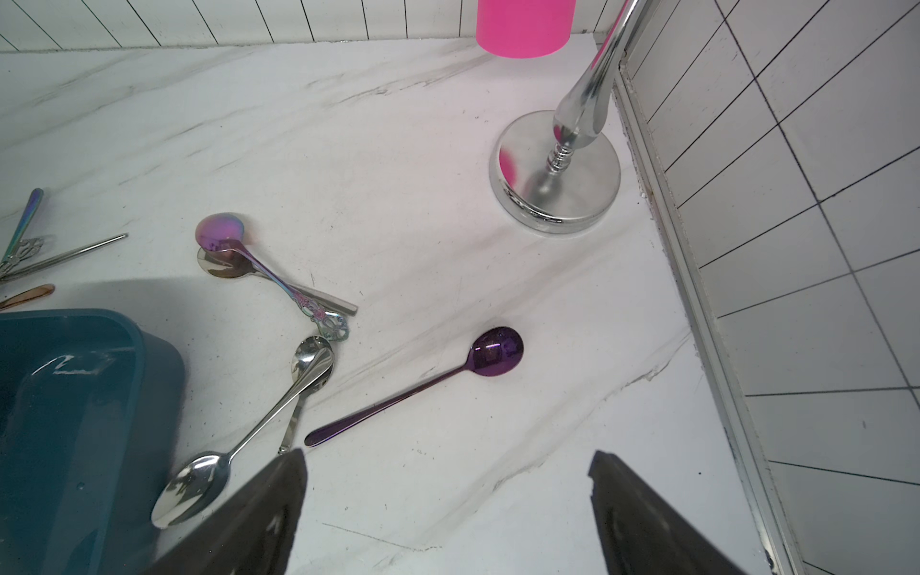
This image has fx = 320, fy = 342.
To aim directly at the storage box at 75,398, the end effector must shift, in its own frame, down.
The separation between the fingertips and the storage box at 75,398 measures 382 mm.
